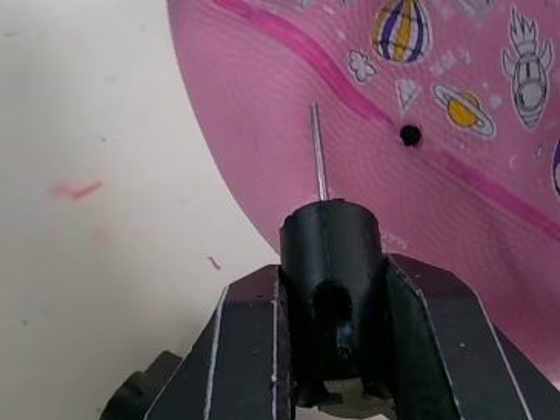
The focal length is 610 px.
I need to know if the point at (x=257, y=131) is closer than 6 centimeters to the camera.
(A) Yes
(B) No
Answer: (B) No
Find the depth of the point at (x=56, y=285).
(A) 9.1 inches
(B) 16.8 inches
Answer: (A) 9.1 inches
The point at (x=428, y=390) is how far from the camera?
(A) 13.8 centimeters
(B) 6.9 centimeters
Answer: (B) 6.9 centimeters
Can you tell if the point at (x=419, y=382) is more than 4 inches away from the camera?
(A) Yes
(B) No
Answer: (B) No
